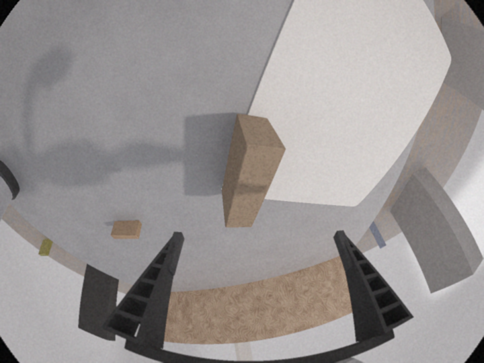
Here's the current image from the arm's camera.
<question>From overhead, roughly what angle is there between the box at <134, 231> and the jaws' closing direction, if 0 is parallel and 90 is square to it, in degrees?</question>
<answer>about 1°</answer>
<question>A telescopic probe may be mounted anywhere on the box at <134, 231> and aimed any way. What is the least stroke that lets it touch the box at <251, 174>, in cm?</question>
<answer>about 15 cm</answer>
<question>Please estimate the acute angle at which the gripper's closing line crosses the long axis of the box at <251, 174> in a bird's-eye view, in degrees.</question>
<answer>about 77°</answer>
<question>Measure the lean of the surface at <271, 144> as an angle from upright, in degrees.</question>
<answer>about 2°</answer>
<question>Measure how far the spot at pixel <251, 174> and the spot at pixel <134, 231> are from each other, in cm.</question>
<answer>about 21 cm</answer>
